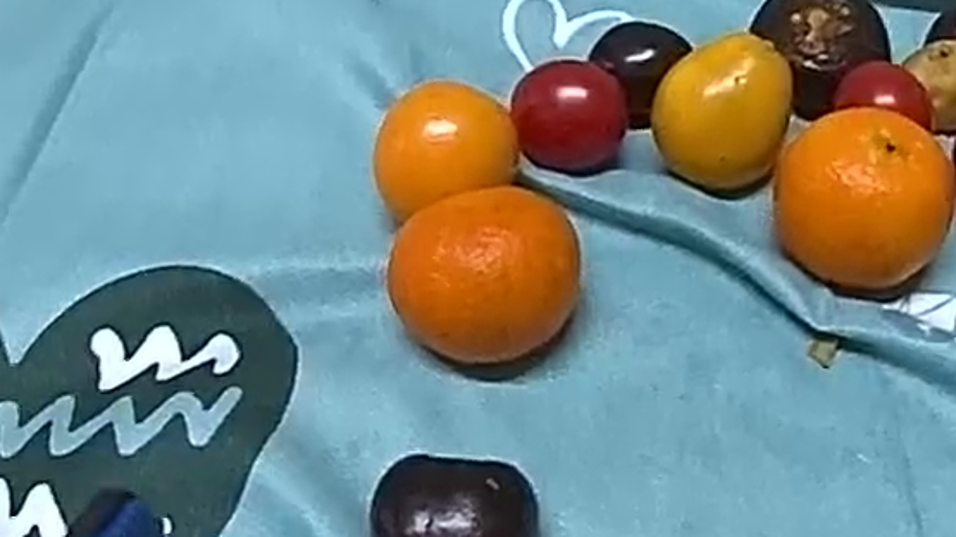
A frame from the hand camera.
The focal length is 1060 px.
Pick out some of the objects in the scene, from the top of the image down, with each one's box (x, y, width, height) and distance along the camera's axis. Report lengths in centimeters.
dark purple plum: [587, 21, 104, 108], 29.9 cm
yellow fruit: [651, 33, 143, 160], 27.2 cm
red cherry tomato: [508, 59, 121, 115], 28.2 cm
red cherry tomato: [832, 60, 102, 69], 28.5 cm

